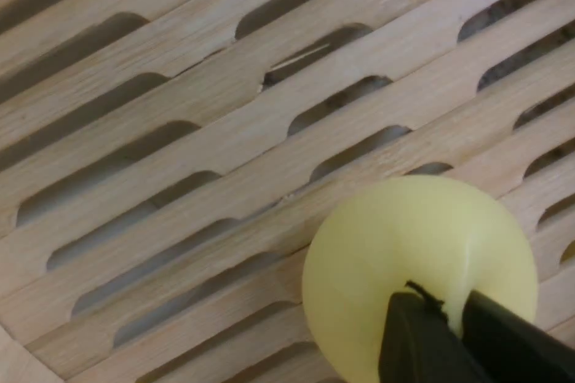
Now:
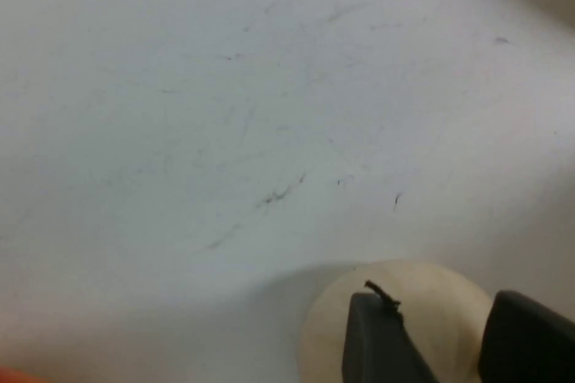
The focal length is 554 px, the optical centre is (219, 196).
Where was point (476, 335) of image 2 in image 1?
on the gripper
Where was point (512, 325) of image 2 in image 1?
on the gripper
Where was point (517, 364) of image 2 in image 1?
on the gripper
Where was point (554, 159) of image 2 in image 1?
out of view
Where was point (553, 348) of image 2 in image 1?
on the gripper
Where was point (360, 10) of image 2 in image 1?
out of view
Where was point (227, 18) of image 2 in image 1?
out of view
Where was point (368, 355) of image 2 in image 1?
on the gripper
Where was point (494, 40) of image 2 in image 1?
out of view
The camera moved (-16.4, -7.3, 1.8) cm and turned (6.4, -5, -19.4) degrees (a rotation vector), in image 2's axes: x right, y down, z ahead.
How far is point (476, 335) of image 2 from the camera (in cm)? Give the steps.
Match in image 1: it moves with the camera, so can't triangulate
Estimated depth: about 11.8 cm
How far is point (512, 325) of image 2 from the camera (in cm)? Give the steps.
Match in image 1: it moves with the camera, so can't triangulate
Estimated depth: about 10.2 cm
